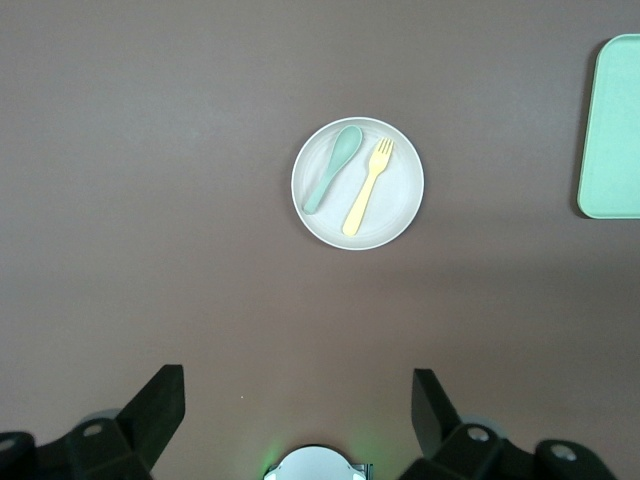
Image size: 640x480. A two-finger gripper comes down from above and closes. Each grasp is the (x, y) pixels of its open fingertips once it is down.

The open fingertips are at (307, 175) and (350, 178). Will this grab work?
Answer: Yes

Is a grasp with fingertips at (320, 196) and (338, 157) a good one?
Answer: No

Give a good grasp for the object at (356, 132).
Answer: [[311, 172], [360, 164]]

